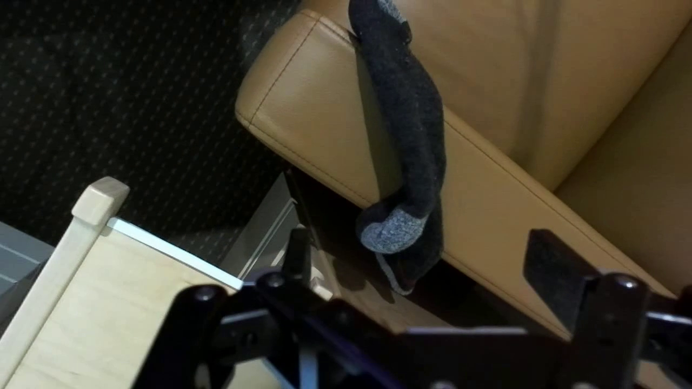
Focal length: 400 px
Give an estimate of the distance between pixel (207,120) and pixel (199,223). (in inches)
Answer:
Best guess: 10.7 in.
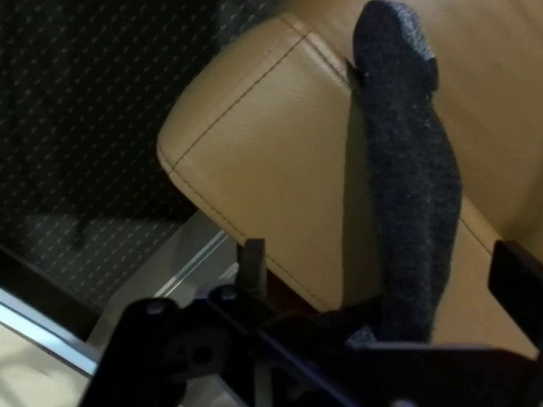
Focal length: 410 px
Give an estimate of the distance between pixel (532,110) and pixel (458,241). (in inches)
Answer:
Best guess: 10.2 in.
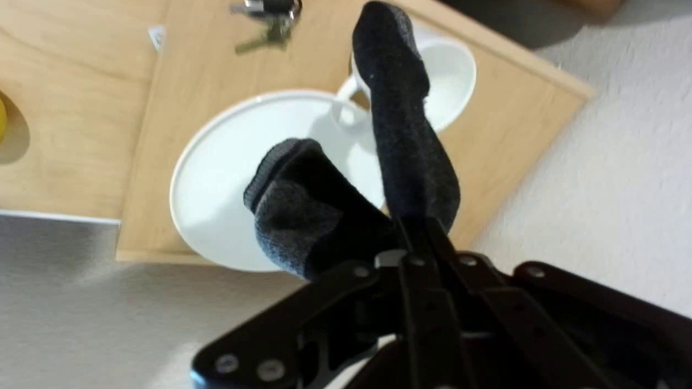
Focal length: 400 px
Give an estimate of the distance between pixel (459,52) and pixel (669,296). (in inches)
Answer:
Best guess: 16.7 in.
